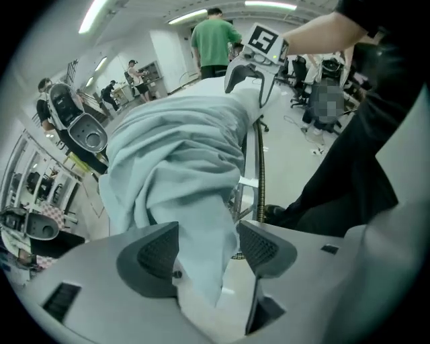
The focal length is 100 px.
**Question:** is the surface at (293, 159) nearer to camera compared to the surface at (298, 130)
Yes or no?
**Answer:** Yes

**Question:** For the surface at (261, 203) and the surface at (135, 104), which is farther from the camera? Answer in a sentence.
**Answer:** The surface at (135, 104) lies farther out.

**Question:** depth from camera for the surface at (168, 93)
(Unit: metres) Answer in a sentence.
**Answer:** I'd estimate 2.83 m.

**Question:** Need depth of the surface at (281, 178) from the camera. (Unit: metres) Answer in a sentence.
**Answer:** It's 0.93 m away.

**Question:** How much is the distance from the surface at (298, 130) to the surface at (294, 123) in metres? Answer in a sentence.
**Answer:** I get 0.21 m.

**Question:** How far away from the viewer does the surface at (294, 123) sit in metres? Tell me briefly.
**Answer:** Approximately 1.39 m.

